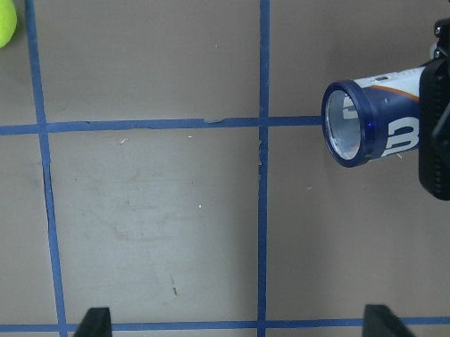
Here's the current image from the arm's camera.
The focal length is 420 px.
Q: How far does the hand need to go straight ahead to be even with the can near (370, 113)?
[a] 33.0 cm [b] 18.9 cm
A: b
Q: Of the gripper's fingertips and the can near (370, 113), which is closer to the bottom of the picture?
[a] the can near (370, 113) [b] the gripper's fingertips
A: b
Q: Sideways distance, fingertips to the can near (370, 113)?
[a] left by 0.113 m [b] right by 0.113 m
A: b
